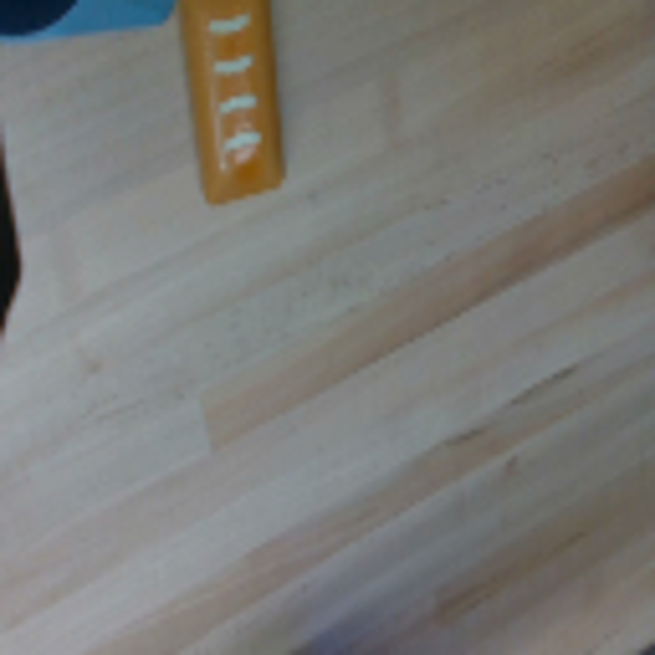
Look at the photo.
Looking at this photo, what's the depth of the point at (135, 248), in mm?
388mm

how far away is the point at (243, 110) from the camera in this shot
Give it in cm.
37.1cm

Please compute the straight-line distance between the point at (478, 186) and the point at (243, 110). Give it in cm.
17.7cm

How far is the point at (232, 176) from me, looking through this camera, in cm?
37.7cm

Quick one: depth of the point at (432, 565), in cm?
53.1cm

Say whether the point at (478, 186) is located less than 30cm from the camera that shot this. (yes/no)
no

